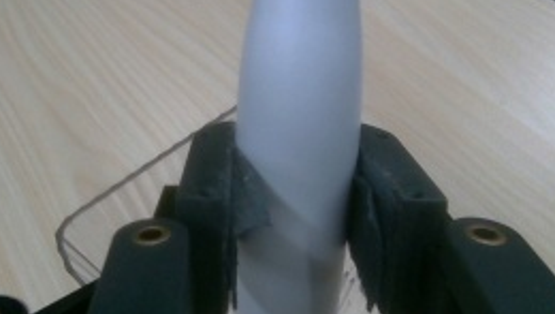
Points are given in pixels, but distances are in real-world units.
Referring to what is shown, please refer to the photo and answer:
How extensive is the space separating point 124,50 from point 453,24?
9.62 inches

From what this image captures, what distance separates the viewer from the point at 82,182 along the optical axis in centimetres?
27.0

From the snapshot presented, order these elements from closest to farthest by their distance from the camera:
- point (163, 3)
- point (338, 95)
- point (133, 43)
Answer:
1. point (338, 95)
2. point (133, 43)
3. point (163, 3)

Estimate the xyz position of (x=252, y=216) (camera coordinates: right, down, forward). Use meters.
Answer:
(-0.005, 0.011, 0.089)

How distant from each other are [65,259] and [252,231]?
7.56 inches

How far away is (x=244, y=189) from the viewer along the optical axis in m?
0.089

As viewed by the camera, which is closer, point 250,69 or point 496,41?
point 250,69

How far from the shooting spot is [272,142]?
0.086 metres

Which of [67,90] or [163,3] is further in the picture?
[163,3]

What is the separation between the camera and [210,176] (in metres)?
0.079

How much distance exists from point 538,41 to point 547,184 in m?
0.122

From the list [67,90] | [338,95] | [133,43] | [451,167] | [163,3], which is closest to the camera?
[338,95]

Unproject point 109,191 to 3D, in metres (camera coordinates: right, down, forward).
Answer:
(-0.099, 0.020, 0.268)

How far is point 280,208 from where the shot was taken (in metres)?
0.090

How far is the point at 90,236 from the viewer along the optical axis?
252 millimetres

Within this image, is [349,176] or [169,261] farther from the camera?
[349,176]

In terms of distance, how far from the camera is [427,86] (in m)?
0.315

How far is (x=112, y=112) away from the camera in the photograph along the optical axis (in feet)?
0.982

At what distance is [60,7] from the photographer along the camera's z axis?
357 mm

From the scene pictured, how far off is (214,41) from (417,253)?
0.286 meters

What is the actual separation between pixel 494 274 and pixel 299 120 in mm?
38

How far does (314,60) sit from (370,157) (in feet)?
0.073

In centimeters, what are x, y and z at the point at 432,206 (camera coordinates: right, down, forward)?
(2.4, 0.8, 7.5)
